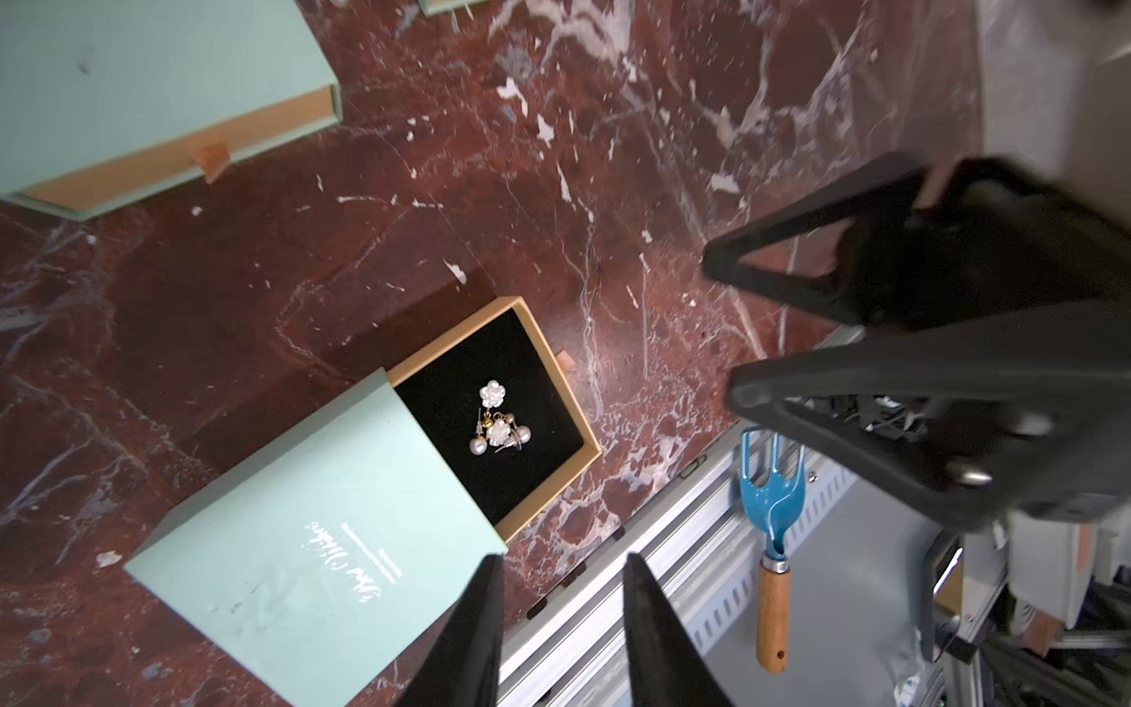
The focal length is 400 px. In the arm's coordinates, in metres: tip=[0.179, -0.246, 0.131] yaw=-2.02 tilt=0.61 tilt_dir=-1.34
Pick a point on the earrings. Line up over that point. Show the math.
Earrings: at (498, 422)
Going straight down, the gripper lands at: (459, 449)
Offset right in the image ≈ 0.018 m
Offset up in the image ≈ 0.011 m
Image right, in the arm's axes = (cos(yaw), sin(yaw)) = (cos(-2.02), sin(-2.02)) = (-0.434, -0.901)
Image up, in the arm's axes = (-sin(yaw), cos(yaw)) = (0.901, -0.434)
Move = offset right × image right + offset up × image up = 0.018 × (-0.434, -0.901) + 0.011 × (0.901, -0.434) = (0.002, -0.021) m
New position = tip + move = (0.179, -0.246) + (0.002, -0.021) = (0.181, -0.267) m
Length of the move = √(0.002² + (-0.021)²) = 0.021 m
Lined up already (within 0.02 m)? 0.021 ≥ 0.02, so no
